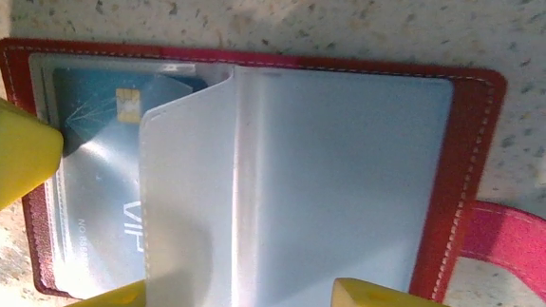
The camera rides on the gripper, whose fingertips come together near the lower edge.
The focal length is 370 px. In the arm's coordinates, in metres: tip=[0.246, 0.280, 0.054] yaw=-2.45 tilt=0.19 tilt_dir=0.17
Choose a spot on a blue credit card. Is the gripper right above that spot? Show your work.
Blue credit card: at (96, 132)
Where the gripper would land: (265, 225)
Offset right in the image ≈ -0.056 m
Offset up in the image ≈ 0.031 m
Image right, in the arm's axes = (cos(yaw), sin(yaw)) = (cos(-2.45), sin(-2.45)) = (-0.770, -0.638)
Image up, in the arm's axes = (-sin(yaw), cos(yaw)) = (0.638, -0.770)
Move = offset right · image right + offset up · image up = -0.056 · (-0.770, -0.638) + 0.031 · (0.638, -0.770) = (0.063, 0.012) m
New position = tip + move = (0.246, 0.280) + (0.063, 0.012) = (0.309, 0.292) m
Length of the move = √(0.063² + 0.012²) = 0.064 m
Lined up (within 0.02 m)? 0.064 ≥ 0.02, so no
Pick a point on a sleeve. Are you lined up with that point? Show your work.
Sleeve: at (191, 213)
Where the gripper would land: (265, 225)
Offset right in the image ≈ -0.014 m
Offset up in the image ≈ 0.021 m
Image right, in the arm's axes = (cos(yaw), sin(yaw)) = (cos(-2.45), sin(-2.45)) = (-0.770, -0.638)
Image up, in the arm's axes = (-sin(yaw), cos(yaw)) = (0.638, -0.770)
Move = offset right · image right + offset up · image up = -0.014 · (-0.770, -0.638) + 0.021 · (0.638, -0.770) = (0.024, -0.007) m
New position = tip + move = (0.246, 0.280) + (0.024, -0.007) = (0.270, 0.273) m
Length of the move = √(0.024² + (-0.007)²) = 0.025 m
Lined up (within 0.02 m)? 0.025 ≥ 0.02, so no
